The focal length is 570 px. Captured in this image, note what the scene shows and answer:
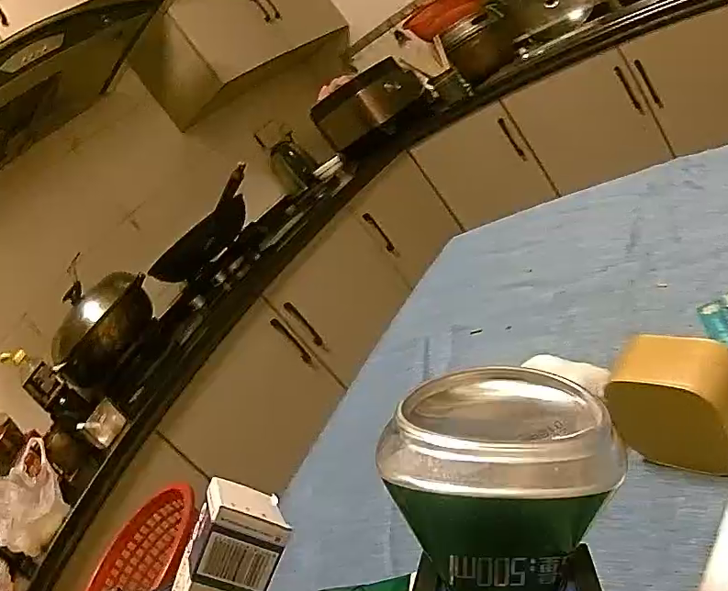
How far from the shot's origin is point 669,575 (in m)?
0.191

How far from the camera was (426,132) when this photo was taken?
1669mm

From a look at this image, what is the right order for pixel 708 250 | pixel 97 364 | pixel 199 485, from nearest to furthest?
pixel 708 250 < pixel 199 485 < pixel 97 364

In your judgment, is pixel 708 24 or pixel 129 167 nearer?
pixel 708 24

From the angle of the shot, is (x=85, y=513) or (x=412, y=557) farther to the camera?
(x=85, y=513)

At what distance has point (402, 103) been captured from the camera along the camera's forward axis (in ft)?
5.610

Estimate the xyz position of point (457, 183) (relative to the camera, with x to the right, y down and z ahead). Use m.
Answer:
(0.278, -0.352, 1.726)

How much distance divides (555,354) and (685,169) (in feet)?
0.908

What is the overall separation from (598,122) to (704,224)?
1.126 m

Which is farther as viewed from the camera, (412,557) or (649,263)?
(649,263)

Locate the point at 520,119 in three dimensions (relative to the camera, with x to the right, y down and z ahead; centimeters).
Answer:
(41.0, -50.8, 149.6)

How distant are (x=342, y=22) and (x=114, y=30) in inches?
42.63

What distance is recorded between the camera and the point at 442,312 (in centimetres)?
57.1

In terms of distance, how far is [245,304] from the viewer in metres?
1.219

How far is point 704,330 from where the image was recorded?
10.93 inches

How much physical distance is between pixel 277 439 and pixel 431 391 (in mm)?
1115

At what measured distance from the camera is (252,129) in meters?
2.063

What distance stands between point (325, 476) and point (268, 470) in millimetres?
725

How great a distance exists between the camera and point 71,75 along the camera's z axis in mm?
1345

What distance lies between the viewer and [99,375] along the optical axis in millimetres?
1203

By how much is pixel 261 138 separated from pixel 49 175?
0.837 m

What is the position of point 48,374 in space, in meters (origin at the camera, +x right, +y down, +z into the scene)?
(-0.655, 0.121, 1.019)

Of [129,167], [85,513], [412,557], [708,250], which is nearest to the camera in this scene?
[412,557]
